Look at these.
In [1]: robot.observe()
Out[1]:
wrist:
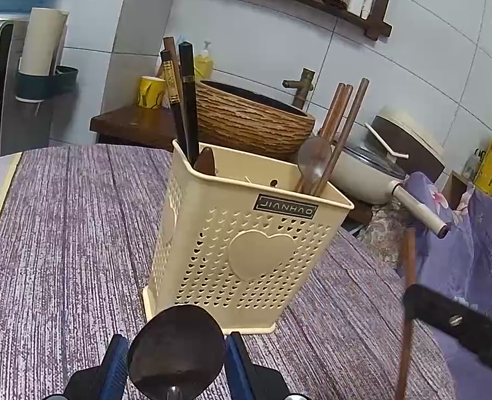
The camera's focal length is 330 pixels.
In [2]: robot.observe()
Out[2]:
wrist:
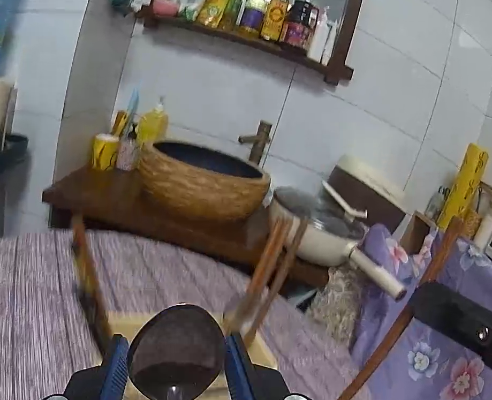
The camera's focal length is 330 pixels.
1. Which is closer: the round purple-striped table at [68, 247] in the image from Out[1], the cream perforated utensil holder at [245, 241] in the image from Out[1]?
The cream perforated utensil holder sits closer.
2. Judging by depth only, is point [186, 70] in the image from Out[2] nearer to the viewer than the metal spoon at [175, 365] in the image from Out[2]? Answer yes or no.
no
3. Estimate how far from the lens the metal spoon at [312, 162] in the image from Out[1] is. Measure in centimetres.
I'd estimate 29.0 cm.
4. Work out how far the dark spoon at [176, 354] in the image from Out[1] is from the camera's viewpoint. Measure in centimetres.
I'd say 10.4 cm.
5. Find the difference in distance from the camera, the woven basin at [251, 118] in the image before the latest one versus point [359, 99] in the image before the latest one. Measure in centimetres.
The gap is 50.9 cm.
